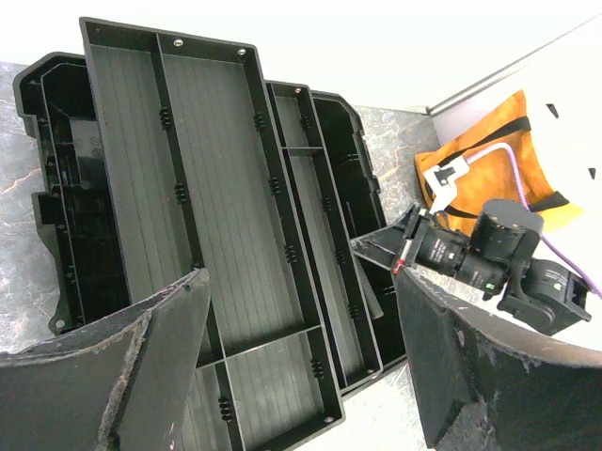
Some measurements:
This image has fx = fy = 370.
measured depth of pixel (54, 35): 430 mm
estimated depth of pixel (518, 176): 682 mm
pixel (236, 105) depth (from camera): 368 mm
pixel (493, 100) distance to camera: 900 mm
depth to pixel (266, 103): 362 mm
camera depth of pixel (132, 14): 433 mm
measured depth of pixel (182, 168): 307 mm
